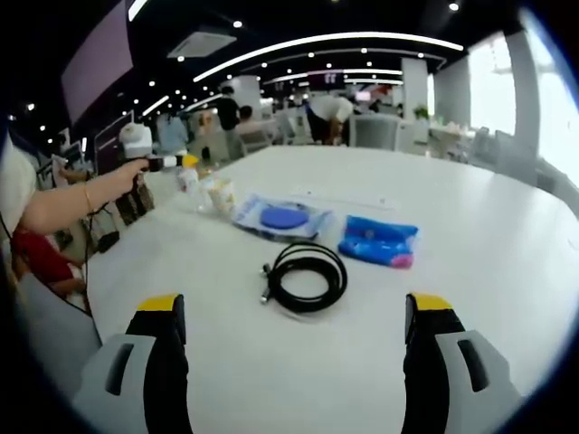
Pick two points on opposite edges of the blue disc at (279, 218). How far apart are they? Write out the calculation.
Real size ≈ 10.3 cm
Edge pixels: (260, 216), (307, 221)
Size in the image = √((307 - 260)² + (221 - 216)²) = 47 px
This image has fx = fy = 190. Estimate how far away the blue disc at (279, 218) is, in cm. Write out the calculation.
Depth = focal length × real size / size in the image = 190 × 10.3 / 47 = 41.6 cm
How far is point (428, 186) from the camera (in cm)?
48.0
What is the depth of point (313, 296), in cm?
24.3
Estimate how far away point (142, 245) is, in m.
0.379
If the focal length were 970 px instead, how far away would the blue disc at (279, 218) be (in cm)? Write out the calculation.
Depth = focal length × real size / size in the image = 970 × 10.3 / 47 = 212.6 cm
